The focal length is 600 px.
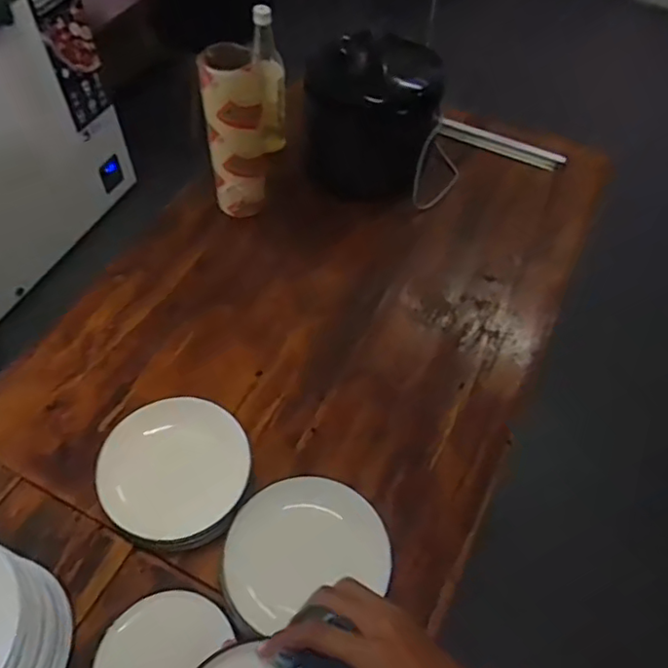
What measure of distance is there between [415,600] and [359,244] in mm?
608

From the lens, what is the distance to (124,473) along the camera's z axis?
0.79 m

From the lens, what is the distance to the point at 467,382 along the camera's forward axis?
0.98m

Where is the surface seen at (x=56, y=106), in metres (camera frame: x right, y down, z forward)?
(-0.797, -0.654, 1.718)

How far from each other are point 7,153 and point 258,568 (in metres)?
1.47

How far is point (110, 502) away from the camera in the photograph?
779mm

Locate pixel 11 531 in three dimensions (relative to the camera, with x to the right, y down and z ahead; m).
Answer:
(-0.447, 0.273, 0.827)

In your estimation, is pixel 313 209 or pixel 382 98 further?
pixel 313 209

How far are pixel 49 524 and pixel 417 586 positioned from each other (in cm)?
51.6

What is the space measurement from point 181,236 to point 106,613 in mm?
666

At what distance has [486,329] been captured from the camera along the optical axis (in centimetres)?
106.0

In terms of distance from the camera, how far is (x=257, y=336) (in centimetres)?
103.6

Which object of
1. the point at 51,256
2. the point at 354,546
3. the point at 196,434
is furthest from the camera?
the point at 51,256

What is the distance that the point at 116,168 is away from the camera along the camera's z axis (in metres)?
2.01

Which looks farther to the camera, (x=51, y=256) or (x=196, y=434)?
(x=51, y=256)

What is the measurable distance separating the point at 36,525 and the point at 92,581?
0.398 ft

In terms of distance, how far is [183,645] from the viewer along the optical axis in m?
0.70

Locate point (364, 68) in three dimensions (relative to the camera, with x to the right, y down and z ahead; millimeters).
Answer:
(55, -479, 1079)

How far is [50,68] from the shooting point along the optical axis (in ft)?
5.39

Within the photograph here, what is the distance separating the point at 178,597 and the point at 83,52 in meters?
1.61

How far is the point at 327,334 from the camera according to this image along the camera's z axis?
1.04 meters

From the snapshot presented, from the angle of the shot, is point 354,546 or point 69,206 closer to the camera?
point 354,546

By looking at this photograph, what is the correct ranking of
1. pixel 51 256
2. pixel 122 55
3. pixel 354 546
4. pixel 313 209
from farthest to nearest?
pixel 122 55
pixel 51 256
pixel 313 209
pixel 354 546
